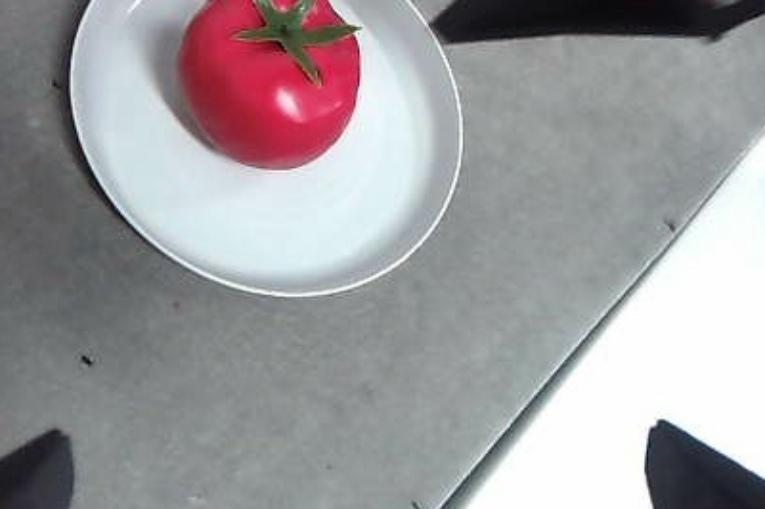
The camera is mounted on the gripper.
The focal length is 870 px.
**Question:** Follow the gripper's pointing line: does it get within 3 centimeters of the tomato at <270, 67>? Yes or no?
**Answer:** no

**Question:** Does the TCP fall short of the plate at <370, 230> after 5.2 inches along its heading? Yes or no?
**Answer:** yes

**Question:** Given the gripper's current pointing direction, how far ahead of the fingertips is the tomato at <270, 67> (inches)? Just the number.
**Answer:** 10.0

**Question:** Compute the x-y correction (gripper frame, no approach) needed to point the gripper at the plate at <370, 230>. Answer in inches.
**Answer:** 0.1 to the right, 2.8 down

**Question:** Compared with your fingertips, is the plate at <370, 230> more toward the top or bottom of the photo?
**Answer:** top

